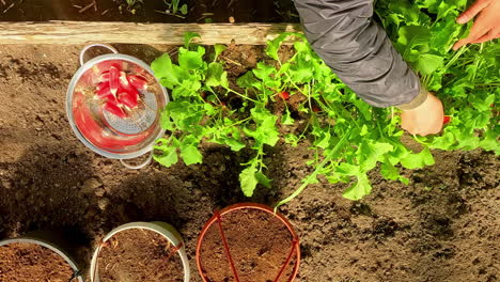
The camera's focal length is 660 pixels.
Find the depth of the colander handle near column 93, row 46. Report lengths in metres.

Roughly 1.607 metres.

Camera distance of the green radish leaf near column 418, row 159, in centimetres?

138.5 centimetres or so.

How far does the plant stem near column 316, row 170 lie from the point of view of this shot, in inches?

53.3 inches from the camera.

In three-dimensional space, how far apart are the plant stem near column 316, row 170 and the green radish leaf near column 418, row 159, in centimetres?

Straight line: 22.1 centimetres.

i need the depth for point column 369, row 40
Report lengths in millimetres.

I'd say 1141 millimetres.

